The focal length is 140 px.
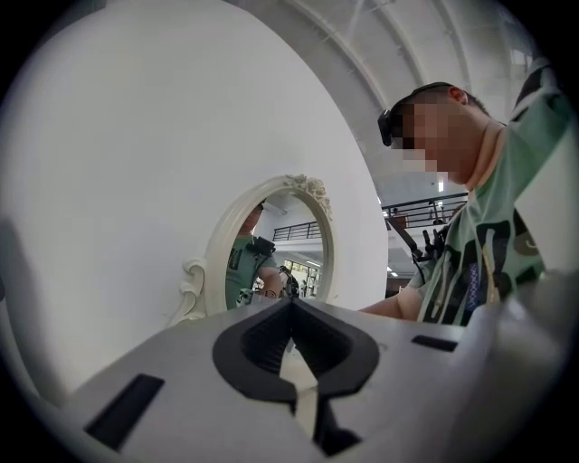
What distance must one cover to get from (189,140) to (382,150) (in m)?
5.767

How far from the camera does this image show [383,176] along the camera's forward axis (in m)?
4.498

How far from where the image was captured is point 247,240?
391 mm

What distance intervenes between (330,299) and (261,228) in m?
0.447

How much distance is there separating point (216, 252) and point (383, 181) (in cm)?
613.7

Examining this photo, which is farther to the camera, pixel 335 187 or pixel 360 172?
pixel 360 172

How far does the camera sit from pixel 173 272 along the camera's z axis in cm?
24.2

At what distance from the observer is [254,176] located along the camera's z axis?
15.79 inches

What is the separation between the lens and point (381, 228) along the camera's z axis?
1469mm

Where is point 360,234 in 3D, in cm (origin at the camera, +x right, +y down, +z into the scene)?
(50.1, 2.0, 91.5)

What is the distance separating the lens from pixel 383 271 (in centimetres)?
139.7

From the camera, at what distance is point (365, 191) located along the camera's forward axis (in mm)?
1167

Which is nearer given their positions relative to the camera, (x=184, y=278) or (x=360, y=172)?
(x=184, y=278)

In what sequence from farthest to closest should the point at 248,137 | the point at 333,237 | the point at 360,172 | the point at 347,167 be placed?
the point at 360,172
the point at 347,167
the point at 333,237
the point at 248,137

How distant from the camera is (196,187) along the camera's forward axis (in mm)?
293

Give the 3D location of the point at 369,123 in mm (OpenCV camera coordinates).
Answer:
(2525, -3478, 3318)

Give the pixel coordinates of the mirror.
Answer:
(213, 262)

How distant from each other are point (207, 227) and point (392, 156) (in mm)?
5900
